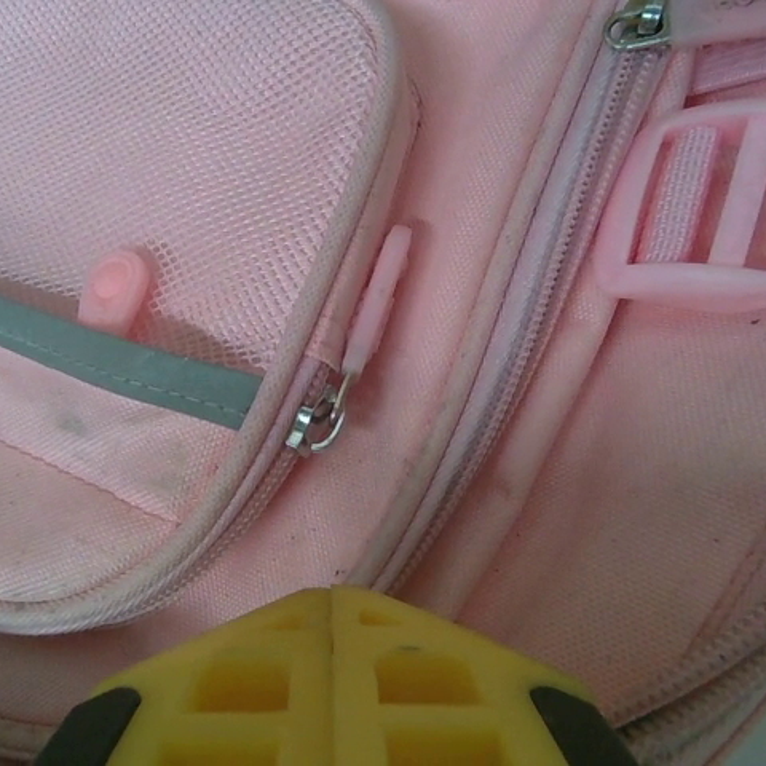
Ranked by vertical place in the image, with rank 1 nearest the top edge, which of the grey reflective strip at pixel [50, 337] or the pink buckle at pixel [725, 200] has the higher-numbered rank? the grey reflective strip
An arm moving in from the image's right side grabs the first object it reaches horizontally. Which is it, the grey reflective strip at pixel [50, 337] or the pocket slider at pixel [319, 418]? the pocket slider
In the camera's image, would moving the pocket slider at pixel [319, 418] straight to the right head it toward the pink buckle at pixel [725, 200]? yes
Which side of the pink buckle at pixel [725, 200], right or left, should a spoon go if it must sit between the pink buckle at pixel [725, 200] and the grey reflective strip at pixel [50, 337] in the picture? left
